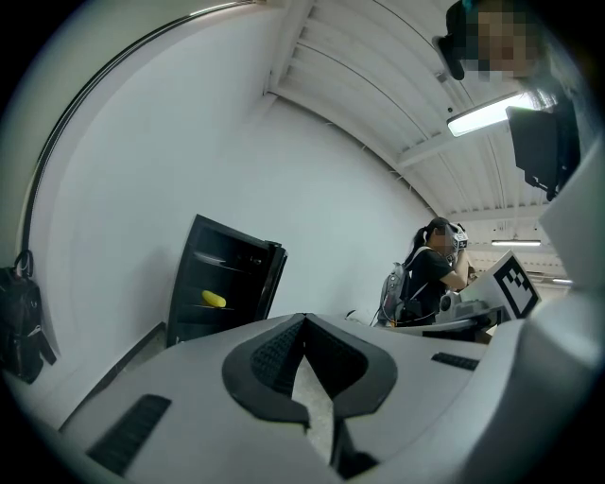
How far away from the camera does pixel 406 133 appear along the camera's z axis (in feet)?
4.422

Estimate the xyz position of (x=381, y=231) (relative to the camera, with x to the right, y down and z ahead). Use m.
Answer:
(1.068, -0.164, 1.798)

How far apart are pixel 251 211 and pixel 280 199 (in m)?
0.292

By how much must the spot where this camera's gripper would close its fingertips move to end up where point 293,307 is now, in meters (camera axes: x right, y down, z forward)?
(-0.102, 0.597, 1.249)

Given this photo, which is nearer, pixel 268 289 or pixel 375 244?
pixel 268 289

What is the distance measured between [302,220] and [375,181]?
4.098 ft

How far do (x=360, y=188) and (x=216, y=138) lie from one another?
1675mm

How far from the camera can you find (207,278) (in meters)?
0.744

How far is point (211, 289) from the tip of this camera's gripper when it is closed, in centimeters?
89.0

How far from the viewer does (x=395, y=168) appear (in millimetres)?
1810

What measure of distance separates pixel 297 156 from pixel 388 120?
1.292 m

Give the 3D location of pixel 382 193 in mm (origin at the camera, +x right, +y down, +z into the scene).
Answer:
(1128, -709, 1816)

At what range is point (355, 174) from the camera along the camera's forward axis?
65.19 inches

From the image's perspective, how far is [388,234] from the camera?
1.844 m

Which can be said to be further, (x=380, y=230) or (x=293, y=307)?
(x=380, y=230)

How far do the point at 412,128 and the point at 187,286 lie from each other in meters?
2.695

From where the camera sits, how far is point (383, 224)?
1.811 metres

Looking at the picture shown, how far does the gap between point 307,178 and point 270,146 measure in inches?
19.90

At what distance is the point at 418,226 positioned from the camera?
6.959ft

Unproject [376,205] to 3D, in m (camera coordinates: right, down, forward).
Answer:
(0.998, -0.509, 1.774)

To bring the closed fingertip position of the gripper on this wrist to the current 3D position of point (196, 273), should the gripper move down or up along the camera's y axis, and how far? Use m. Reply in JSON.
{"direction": "down", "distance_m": 0.122}

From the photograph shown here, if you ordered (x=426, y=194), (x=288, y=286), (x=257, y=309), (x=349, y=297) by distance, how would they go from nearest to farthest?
(x=257, y=309) → (x=288, y=286) → (x=349, y=297) → (x=426, y=194)

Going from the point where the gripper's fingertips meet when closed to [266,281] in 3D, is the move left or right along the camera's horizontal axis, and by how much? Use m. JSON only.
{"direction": "left", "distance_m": 0.179}

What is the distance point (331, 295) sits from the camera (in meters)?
1.511

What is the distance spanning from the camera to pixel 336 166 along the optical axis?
1555 millimetres

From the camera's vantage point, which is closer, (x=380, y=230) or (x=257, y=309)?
(x=257, y=309)

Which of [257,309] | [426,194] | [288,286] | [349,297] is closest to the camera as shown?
[257,309]
